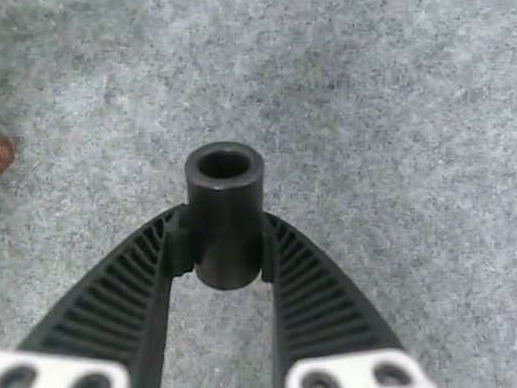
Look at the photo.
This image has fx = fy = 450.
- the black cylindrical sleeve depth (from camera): 11cm
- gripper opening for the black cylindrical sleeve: 2cm
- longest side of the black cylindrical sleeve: 4cm
